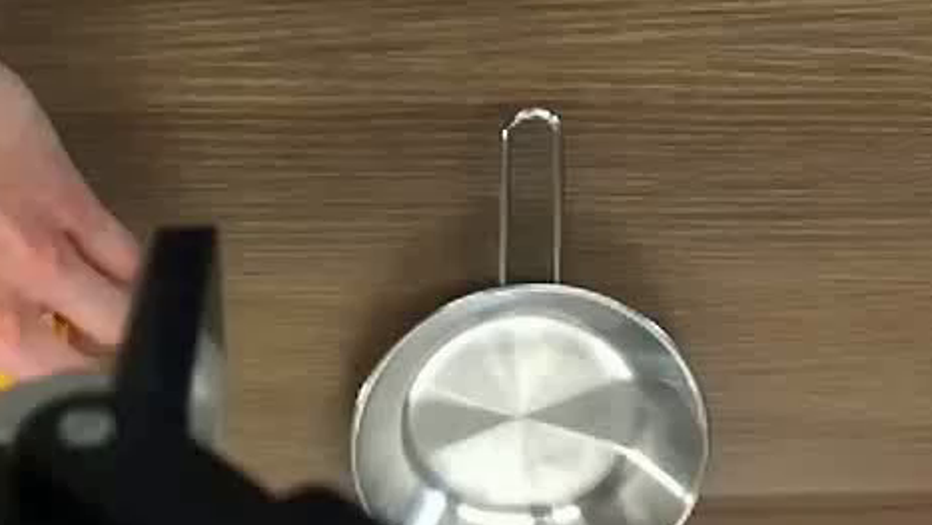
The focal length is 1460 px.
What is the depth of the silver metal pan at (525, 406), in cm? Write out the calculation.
Physical span ~ 11.4 cm
Edge pixels: (441, 308), (708, 453)
Apparent span = sqrt((708 - 441)**2 + (453 - 308)**2) = 304 px
Distance = focal length * physical span / apparent span = 1460 * 11.4 / 304 = 54.8 cm
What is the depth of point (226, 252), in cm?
56.2
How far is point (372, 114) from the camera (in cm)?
54.4
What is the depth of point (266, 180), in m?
0.553
